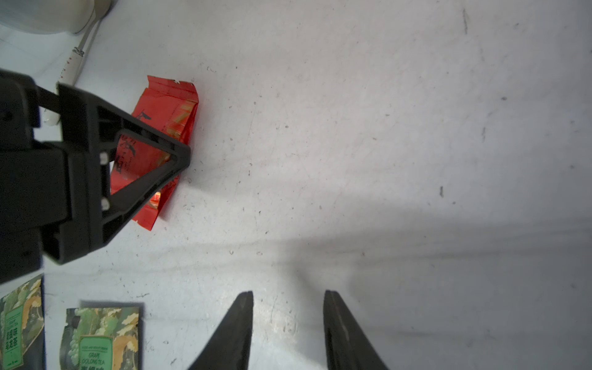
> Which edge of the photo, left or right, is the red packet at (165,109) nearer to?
left
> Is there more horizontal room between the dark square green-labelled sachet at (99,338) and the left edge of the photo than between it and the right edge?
no
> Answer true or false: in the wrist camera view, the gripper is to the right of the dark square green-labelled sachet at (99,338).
true
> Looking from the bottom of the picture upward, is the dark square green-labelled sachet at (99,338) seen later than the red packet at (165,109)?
no
